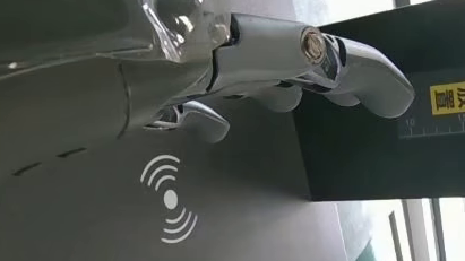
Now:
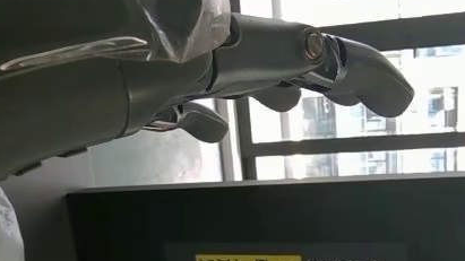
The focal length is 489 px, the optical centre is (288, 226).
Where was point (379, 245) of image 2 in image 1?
out of view
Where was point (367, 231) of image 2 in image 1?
out of view
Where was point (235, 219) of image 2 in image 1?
out of view
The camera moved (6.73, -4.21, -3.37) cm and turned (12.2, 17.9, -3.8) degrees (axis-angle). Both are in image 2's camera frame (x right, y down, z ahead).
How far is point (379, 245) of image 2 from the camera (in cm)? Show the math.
In image 1: out of view, so can't triangulate
Depth by eye ≈ 36.4 cm
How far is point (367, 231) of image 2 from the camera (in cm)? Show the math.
In image 1: out of view, so can't triangulate
Depth by eye ≈ 36.4 cm
